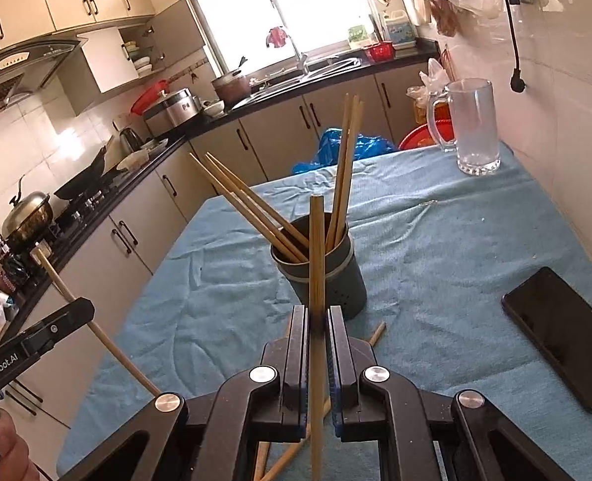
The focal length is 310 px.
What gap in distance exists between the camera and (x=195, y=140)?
164.1cm

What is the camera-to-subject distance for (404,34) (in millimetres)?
1387

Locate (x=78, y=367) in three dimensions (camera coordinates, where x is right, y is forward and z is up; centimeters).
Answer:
(-78.1, 81.1, -45.2)

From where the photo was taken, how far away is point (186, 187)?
159.2 cm

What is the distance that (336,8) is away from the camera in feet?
5.058

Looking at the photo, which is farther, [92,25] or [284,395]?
[92,25]

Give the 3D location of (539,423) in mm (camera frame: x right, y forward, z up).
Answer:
(195, 154, -152)

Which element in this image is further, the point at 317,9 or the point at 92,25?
the point at 317,9

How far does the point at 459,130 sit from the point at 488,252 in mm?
228

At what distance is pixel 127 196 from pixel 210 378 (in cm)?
113.9

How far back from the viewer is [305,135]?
1.520m

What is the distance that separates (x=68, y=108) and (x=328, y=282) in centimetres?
196.4

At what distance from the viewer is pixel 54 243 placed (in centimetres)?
98.5

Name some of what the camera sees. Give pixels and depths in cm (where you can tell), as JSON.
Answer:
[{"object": "dark grey utensil cup", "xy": [343, 278], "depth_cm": 29.8}, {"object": "glass mug", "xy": [472, 130]}, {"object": "black phone", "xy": [571, 339]}]

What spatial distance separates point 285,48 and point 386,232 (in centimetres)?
190.0

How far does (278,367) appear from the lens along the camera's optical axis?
8.6 cm

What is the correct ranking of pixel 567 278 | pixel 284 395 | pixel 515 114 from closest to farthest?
pixel 284 395
pixel 567 278
pixel 515 114

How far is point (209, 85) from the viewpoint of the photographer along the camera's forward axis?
1920 mm
